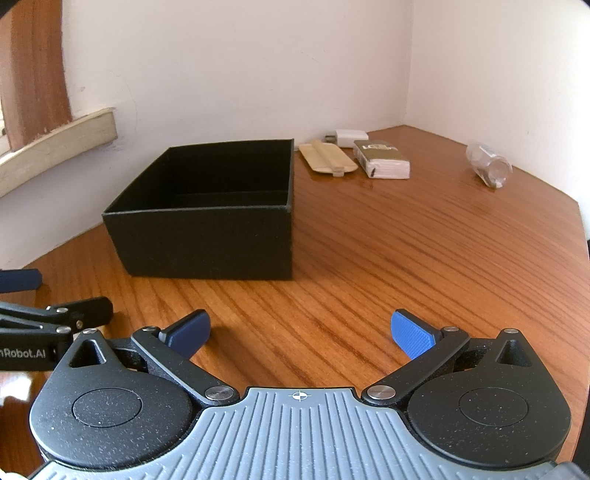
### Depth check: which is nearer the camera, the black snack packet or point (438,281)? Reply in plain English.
This photo doesn't show any black snack packet.

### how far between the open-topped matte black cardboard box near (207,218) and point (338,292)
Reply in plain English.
Somewhere around 8.3 centimetres.

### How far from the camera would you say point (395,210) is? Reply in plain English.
About 22.6 centimetres.

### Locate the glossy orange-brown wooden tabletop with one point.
(406,259)

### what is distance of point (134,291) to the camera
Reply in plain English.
I'd estimate 15.5 centimetres.

